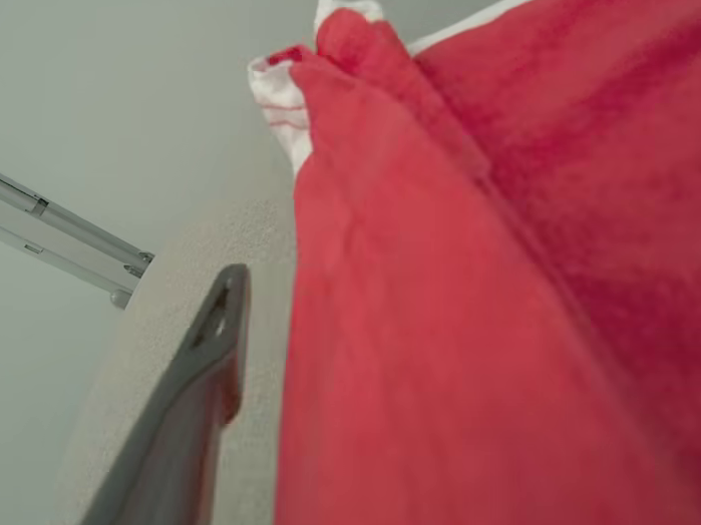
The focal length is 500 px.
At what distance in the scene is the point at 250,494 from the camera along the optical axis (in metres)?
0.23

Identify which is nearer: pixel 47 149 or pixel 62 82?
pixel 62 82

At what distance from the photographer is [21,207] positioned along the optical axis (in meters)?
1.01

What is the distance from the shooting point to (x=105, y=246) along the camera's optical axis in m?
1.12

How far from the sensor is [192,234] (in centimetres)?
50.3

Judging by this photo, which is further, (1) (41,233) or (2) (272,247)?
(1) (41,233)

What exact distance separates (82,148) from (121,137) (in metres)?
0.10

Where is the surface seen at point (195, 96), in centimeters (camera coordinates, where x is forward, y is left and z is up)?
(76.2, 25.0, 26.9)

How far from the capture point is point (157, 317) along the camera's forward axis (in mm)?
443

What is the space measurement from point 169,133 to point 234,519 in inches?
29.35

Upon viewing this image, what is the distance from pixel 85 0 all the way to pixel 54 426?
2.686 ft

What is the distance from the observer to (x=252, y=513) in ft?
0.73

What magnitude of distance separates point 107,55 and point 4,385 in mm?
683

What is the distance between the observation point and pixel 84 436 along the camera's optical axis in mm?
453

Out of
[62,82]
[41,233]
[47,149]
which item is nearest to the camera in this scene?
[62,82]

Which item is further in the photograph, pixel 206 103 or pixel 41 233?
pixel 41 233

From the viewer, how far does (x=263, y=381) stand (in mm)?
258

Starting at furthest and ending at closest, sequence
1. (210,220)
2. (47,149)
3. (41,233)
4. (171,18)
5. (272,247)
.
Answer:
(41,233) > (47,149) > (171,18) > (210,220) > (272,247)

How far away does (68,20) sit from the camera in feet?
2.17

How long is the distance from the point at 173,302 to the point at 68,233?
2.699 feet

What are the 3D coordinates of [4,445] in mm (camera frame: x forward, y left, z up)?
(877, 668, -361)

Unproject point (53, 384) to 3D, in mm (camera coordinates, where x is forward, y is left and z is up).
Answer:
(971, 624, -261)

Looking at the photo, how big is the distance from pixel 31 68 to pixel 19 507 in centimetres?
81.4
